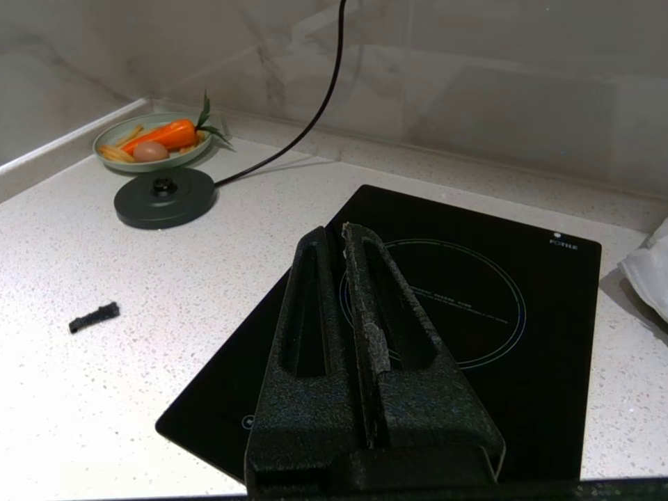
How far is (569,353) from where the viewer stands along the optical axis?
428 millimetres

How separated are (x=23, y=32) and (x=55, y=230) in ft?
0.957

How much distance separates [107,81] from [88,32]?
0.081 metres

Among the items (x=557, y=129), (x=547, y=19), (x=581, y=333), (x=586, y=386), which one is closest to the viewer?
(x=586, y=386)

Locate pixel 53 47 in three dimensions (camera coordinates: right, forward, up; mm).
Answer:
(-424, 651, 307)

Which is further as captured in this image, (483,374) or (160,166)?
(160,166)

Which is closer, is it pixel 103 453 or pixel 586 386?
pixel 103 453

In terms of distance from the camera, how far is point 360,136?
0.697 metres

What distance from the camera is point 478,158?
24.93 inches

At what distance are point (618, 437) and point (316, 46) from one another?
22.70 inches

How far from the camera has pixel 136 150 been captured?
0.682 metres

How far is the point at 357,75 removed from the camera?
642mm

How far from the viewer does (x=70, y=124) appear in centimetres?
71.0

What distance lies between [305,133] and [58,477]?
20.03 inches

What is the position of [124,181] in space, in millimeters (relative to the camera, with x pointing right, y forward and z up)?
(-324, 672, 105)

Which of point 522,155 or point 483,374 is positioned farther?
point 522,155

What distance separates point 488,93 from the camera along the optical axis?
0.579 m

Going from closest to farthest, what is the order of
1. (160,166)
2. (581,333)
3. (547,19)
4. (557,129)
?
(581,333)
(547,19)
(557,129)
(160,166)

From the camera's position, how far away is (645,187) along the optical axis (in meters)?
0.562

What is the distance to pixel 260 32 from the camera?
0.669 metres

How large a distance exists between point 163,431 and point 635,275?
0.469m

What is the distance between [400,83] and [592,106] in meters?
0.232

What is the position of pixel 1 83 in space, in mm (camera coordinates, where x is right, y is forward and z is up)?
(-467, 599, 234)
